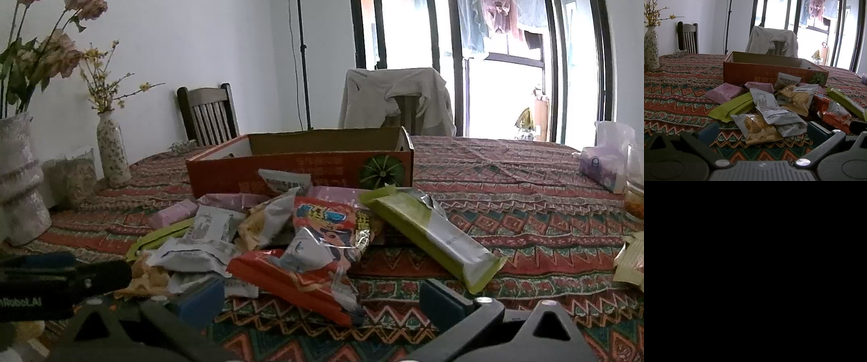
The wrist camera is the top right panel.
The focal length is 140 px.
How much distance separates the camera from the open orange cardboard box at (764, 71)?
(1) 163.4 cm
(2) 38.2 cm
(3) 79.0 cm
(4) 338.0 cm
2
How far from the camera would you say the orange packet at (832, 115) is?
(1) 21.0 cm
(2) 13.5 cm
1
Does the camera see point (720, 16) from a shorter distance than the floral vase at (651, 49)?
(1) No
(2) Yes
1
